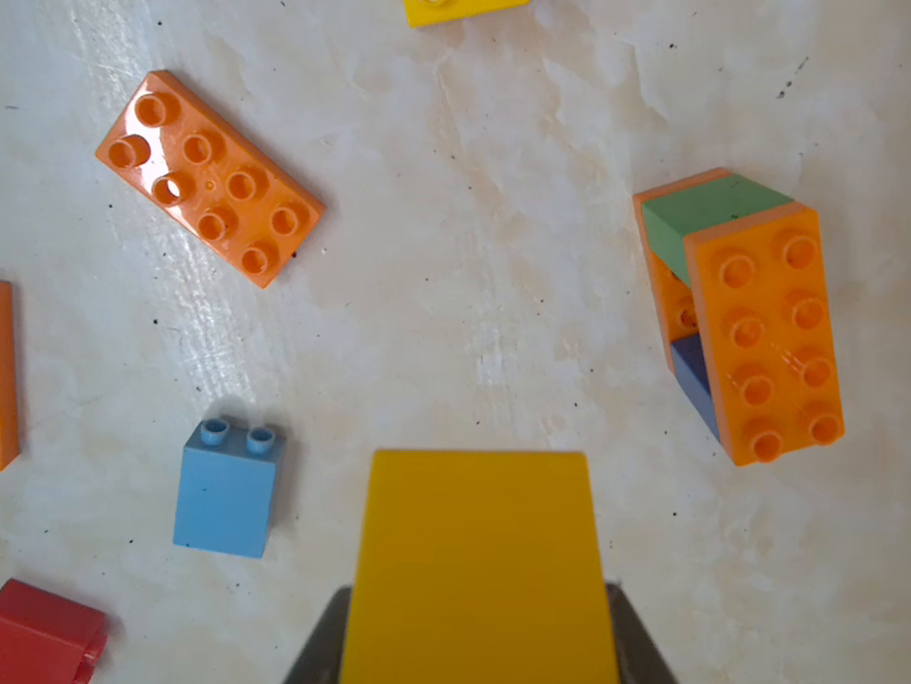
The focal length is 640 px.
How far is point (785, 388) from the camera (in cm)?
17.6
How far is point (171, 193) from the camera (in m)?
0.20
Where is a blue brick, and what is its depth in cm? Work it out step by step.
Location: (227, 461)
Opposite edges: (214, 550), (236, 428)
Span in the image = sqrt((236 - 214)^2 + (550 - 428)^2) = 124 px
Actual span: about 4.2 cm
Depth = focal length * actual span / span in the image = 640 * 4.2 / 124 = 21.7 cm
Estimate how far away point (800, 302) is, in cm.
16.8
